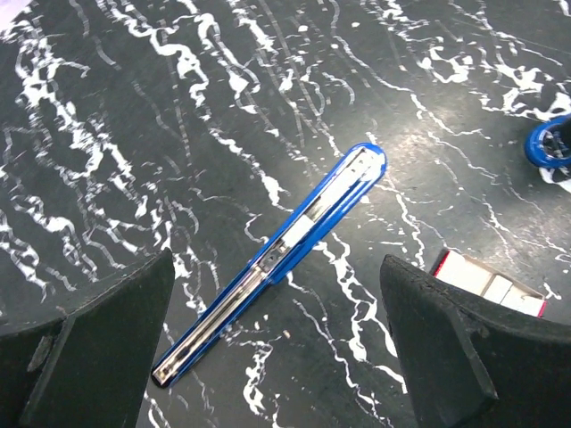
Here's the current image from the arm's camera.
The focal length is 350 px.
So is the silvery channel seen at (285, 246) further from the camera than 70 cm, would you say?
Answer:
nope
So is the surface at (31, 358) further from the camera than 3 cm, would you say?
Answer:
yep
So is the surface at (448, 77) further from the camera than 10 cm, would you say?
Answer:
yep
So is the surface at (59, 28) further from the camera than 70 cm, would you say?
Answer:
nope
